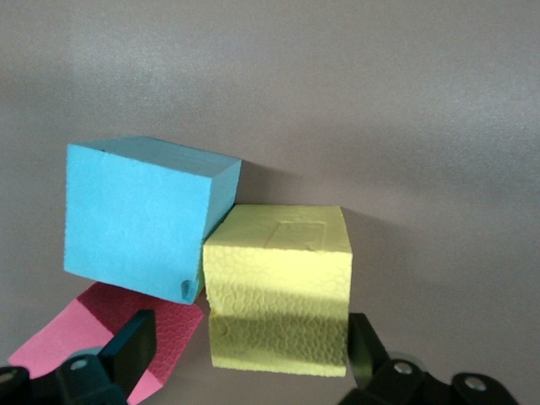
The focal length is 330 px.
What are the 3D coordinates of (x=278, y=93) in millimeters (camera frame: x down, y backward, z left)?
(-59, -171, -3)

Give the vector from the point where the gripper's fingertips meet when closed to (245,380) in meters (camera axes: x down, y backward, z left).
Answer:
(0.057, -0.058, 0.008)

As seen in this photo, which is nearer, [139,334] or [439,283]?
[139,334]

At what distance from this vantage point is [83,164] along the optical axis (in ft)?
0.433

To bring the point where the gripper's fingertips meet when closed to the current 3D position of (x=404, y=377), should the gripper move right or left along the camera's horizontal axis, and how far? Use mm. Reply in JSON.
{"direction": "right", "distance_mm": 51}

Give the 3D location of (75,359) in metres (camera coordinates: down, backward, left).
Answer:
(0.050, -0.106, 0.064)

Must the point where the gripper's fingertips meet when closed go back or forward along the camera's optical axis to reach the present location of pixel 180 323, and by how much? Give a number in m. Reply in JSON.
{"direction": "forward", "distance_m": 0.027}

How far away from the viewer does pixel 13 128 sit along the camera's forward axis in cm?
19.4

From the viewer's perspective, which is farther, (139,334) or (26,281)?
(26,281)

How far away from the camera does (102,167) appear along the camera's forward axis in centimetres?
13.1

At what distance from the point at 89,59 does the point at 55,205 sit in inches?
3.62

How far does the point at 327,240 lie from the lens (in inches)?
5.31

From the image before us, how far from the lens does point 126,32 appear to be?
0.172m

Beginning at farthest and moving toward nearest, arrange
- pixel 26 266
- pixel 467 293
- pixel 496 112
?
pixel 26 266, pixel 467 293, pixel 496 112

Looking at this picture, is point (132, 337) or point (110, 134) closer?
point (132, 337)

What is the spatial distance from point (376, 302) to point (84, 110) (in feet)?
0.669

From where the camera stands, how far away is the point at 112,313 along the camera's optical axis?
15.8 cm

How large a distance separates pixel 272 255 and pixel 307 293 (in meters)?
0.021

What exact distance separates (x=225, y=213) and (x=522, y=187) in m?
0.155

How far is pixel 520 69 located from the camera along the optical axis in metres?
0.155

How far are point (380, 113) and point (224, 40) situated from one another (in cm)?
8.9

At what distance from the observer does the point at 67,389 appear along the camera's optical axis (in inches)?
3.60

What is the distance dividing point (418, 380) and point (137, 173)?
0.122m

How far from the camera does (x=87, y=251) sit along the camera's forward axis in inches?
5.57

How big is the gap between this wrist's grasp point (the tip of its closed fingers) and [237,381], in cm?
8.5

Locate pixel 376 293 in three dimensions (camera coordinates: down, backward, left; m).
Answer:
(0.052, -0.194, -0.062)

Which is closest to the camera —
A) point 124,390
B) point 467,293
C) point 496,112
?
point 124,390
